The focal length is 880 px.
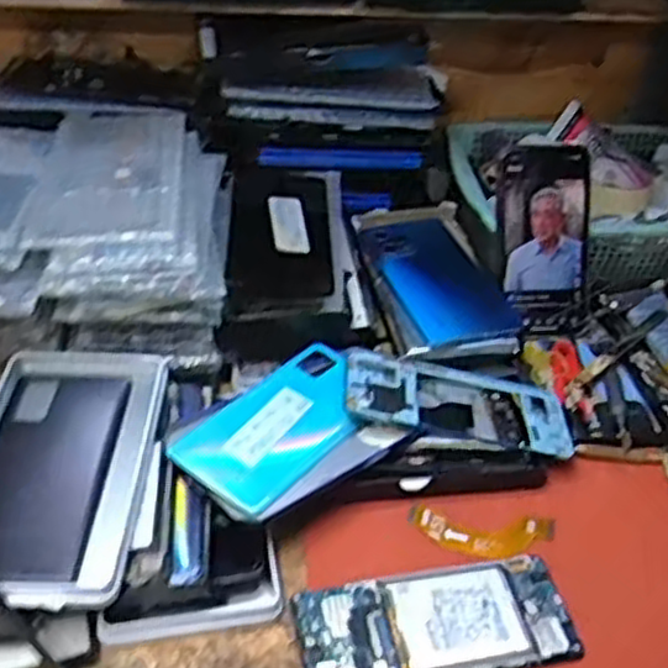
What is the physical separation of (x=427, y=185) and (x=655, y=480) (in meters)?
0.38

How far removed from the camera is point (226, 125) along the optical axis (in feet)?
2.33

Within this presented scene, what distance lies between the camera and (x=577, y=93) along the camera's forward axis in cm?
80.4

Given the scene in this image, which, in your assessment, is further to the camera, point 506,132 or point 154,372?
point 506,132

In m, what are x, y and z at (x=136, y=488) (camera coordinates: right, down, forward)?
(-0.115, 0.091, 0.516)

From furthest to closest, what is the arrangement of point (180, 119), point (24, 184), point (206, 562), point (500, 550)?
point (180, 119), point (24, 184), point (500, 550), point (206, 562)

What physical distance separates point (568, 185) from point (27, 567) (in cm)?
46.5

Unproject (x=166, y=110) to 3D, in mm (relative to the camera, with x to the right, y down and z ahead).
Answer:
(-124, -165, 671)

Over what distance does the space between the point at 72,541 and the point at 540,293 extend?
0.39 meters

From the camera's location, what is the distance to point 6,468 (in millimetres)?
520

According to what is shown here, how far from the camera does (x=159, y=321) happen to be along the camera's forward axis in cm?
58.2

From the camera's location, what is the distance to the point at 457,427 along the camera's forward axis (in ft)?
1.92

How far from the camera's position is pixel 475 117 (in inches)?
32.36

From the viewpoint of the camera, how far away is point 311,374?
605 mm

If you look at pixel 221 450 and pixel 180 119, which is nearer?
pixel 221 450

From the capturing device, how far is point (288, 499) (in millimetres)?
515

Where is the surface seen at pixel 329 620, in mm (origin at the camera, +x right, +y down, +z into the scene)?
(-3, 159, 479)

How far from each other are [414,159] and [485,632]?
0.41 meters

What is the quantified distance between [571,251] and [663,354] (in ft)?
0.35

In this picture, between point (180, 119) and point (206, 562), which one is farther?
point (180, 119)

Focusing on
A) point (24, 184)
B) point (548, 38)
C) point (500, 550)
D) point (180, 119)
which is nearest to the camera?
point (500, 550)

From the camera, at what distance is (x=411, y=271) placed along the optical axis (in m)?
0.70

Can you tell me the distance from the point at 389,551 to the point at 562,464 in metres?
0.14
